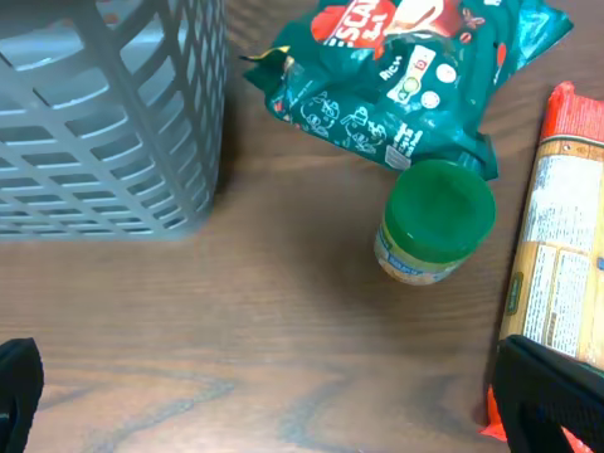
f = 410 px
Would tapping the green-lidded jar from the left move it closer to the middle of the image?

No.

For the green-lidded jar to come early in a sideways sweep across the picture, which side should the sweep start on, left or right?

Right.

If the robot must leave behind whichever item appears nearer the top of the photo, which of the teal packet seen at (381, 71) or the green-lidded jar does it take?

The green-lidded jar.

